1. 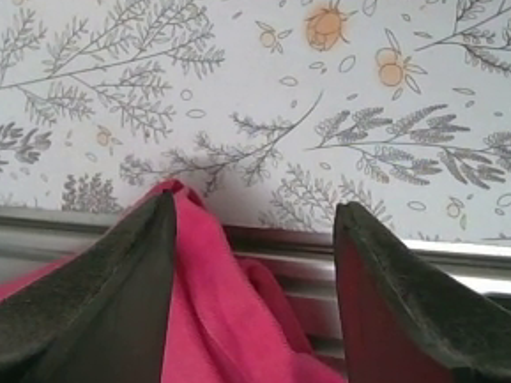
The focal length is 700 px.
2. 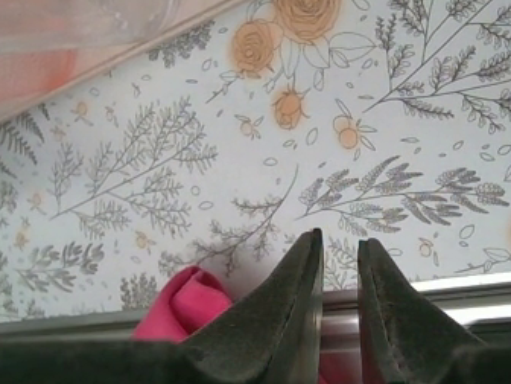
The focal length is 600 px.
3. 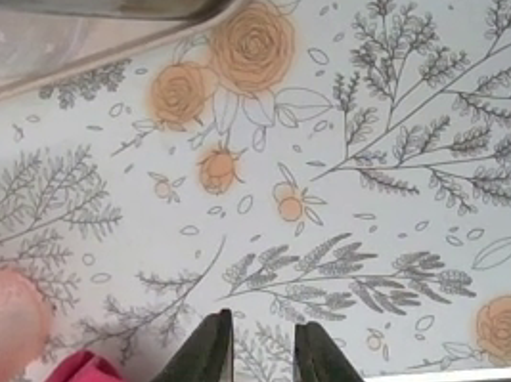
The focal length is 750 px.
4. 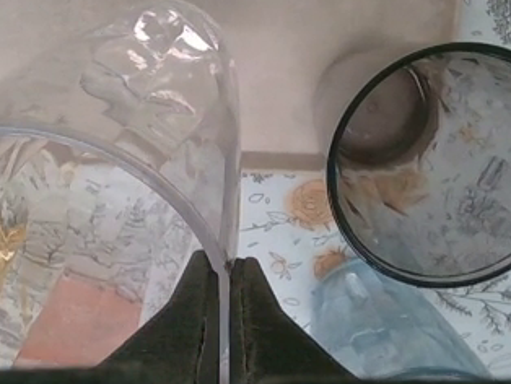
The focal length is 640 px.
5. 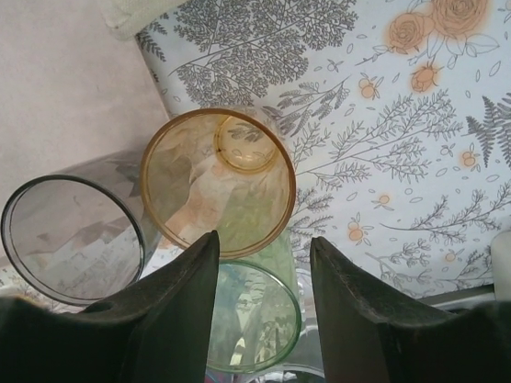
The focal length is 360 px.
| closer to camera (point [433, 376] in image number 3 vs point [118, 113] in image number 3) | Point [433, 376] in image number 3. |
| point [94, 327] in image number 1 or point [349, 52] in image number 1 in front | Point [94, 327] in image number 1. |
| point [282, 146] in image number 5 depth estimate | 180 mm. |
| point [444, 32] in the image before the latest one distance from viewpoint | 333 mm. |
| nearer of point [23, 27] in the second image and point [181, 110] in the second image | Point [23, 27] in the second image. |
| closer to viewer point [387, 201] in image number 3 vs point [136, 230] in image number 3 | Point [387, 201] in image number 3. |
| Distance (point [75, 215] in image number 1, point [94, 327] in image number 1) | 345 mm. |
